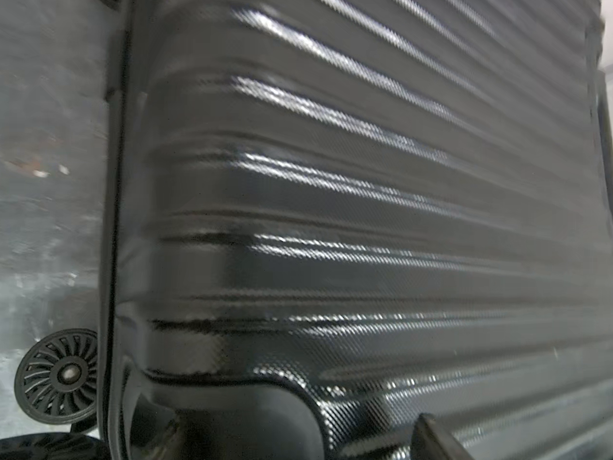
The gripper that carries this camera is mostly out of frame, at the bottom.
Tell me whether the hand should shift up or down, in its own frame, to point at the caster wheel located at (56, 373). down
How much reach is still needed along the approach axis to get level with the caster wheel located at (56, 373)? roughly 107 millimeters
